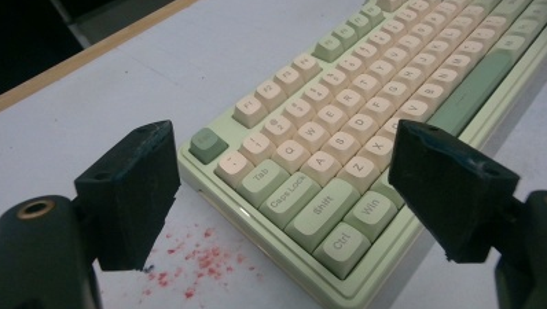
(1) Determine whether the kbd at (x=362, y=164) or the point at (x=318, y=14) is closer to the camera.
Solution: The kbd at (x=362, y=164).
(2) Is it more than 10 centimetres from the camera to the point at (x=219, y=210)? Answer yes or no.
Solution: Yes.
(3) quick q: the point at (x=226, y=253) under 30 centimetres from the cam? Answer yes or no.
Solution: Yes.
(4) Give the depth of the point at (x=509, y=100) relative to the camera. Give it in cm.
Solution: ~18.6 centimetres.
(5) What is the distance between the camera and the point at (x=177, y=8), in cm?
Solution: ~44.6 centimetres.
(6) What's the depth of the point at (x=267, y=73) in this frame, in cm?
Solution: ~28.7 centimetres.
